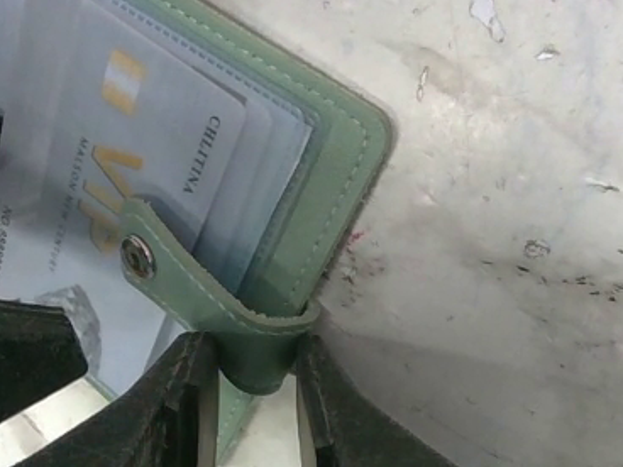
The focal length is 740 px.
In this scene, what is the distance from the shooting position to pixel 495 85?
0.12 meters

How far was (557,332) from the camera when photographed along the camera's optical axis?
0.12m

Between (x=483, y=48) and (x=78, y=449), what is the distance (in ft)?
0.27

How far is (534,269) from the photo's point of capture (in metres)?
0.12

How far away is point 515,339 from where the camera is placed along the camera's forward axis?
12.6cm

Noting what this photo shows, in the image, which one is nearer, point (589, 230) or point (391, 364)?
point (589, 230)

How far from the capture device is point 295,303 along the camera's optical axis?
0.14 metres

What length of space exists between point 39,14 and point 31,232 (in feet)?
0.16

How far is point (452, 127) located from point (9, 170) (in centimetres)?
10.4

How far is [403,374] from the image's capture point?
0.14 meters

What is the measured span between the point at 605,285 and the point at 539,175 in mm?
20

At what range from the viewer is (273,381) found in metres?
0.15

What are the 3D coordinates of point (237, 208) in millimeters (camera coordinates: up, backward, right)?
(5, -143, -14)

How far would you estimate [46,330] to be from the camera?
12.0 cm

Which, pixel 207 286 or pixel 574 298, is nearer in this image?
pixel 574 298

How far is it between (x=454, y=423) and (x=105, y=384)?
89 millimetres

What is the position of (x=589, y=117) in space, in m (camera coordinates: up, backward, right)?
(0.017, -0.109, 0.040)

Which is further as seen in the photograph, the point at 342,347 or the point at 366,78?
the point at 342,347

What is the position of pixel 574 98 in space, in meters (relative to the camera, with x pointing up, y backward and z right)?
(0.020, -0.109, 0.038)

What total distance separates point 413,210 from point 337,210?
1.4 cm

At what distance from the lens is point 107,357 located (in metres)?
0.17
